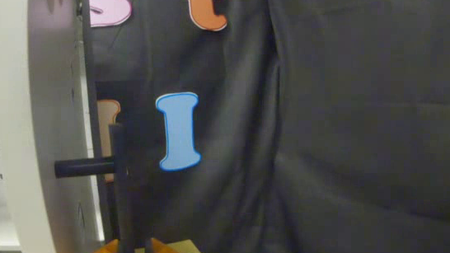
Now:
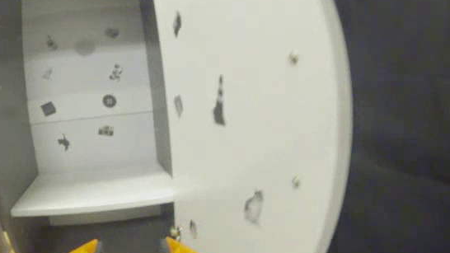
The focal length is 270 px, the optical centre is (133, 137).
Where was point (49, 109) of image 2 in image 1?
out of view
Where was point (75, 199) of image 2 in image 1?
[6, 236]
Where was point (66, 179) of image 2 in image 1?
[4, 214]
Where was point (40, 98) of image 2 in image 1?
out of view
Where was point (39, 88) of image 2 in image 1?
out of view
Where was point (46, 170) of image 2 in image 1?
out of view
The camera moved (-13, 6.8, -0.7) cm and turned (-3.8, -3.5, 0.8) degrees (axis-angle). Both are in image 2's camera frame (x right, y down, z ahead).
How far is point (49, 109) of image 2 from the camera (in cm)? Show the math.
Same point in image 1: out of view, so can't triangulate
Depth by eye: about 71.4 cm
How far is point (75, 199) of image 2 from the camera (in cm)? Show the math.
Same point in image 1: (6, 236)
Lens distortion: too large to triangulate
Depth by eye: about 52.7 cm
